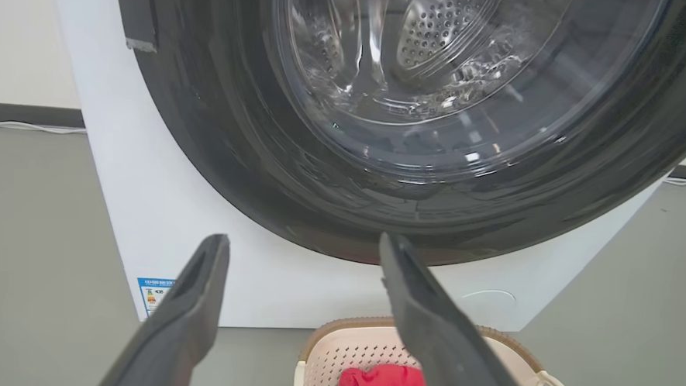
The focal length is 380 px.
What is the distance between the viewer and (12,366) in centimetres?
45.9

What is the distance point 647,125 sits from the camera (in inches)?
13.45

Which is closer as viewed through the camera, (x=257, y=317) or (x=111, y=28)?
(x=111, y=28)

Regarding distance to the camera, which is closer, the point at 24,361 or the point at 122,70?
the point at 122,70

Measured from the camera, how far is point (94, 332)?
0.523 meters

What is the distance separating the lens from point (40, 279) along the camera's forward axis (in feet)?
1.873

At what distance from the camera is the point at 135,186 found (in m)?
0.355

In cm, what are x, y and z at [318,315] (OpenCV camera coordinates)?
(-3.3, 16.8, 50.8)

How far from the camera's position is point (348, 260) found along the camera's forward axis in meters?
0.437

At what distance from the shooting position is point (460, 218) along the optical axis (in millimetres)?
385

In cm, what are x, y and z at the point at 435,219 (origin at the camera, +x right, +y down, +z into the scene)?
(9.1, 2.7, 38.4)

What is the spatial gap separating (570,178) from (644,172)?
0.058 metres

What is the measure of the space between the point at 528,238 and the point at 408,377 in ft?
0.750

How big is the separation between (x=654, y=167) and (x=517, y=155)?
11.1 cm

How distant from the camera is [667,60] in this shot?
12.89 inches

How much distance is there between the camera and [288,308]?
49.4cm

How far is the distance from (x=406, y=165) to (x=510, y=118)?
10.9 cm

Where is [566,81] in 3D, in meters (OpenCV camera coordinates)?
(0.203, -0.101, 0.364)

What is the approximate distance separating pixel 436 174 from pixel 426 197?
24 millimetres

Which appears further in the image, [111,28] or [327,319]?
[327,319]

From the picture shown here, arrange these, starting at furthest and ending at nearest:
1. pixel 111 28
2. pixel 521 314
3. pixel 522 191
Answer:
pixel 521 314
pixel 522 191
pixel 111 28

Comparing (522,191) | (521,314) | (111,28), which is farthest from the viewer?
(521,314)

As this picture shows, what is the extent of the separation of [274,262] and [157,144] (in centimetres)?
18.4
